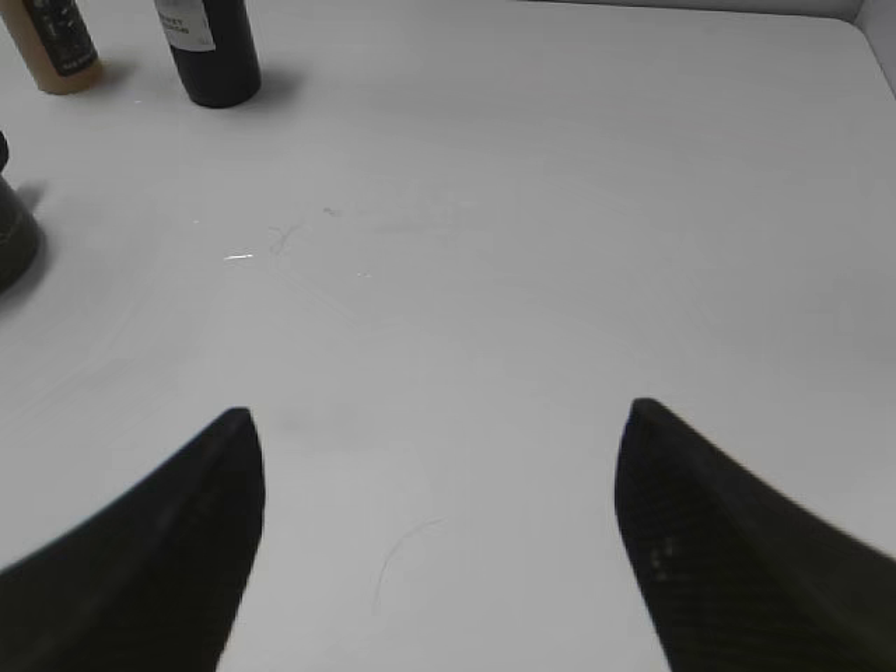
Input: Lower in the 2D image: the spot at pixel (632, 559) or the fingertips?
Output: The spot at pixel (632, 559) is lower in the 2D image.
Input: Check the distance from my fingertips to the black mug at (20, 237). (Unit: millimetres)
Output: 391 mm from the fingertips.
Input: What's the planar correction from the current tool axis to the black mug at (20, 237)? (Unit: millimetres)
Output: The gripper should go 246 mm left and 57 mm down.
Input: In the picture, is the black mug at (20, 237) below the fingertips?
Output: No.
